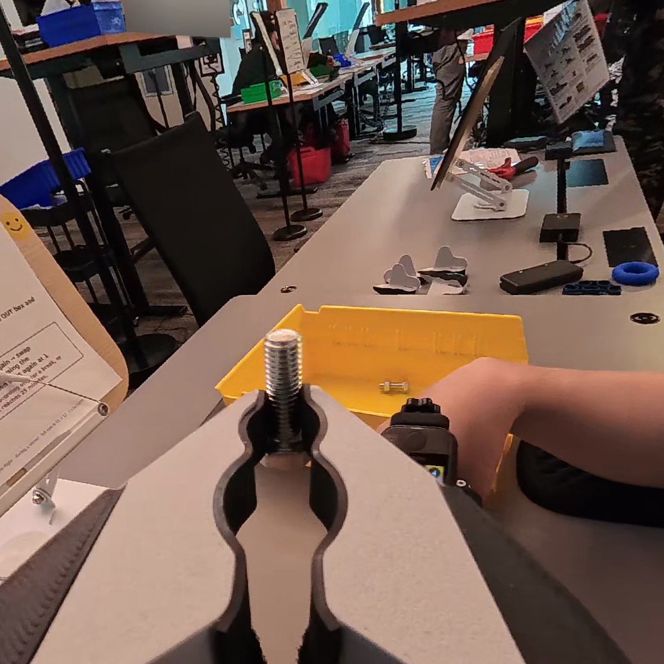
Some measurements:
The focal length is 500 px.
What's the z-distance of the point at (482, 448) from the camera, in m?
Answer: About 0.361 m.
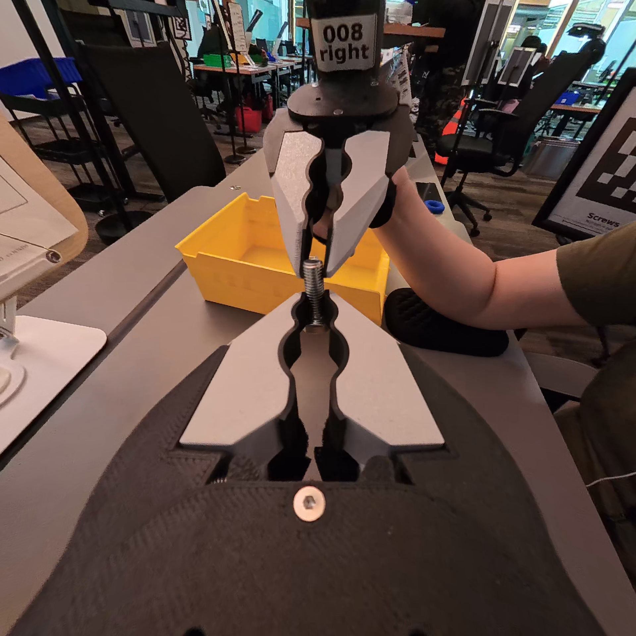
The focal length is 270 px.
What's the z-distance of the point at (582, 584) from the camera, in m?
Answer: About 0.227 m.
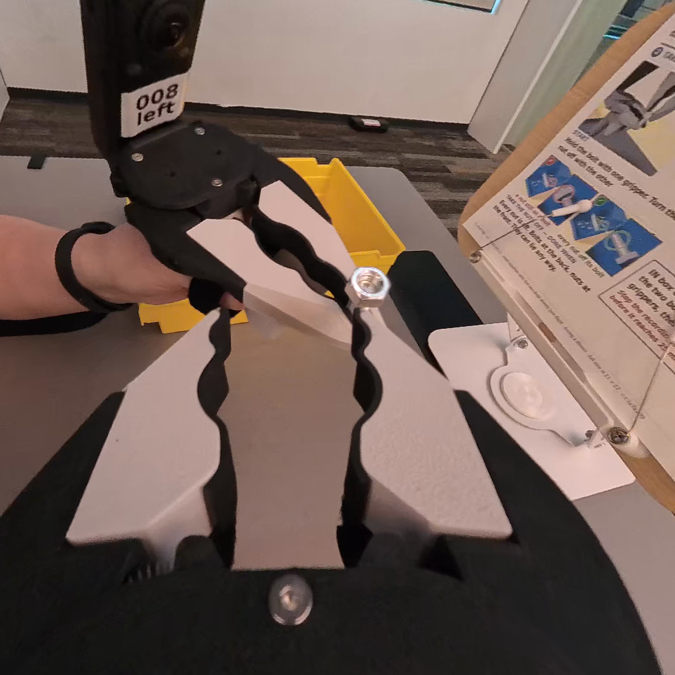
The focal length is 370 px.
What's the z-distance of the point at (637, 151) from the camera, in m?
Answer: About 0.312 m.
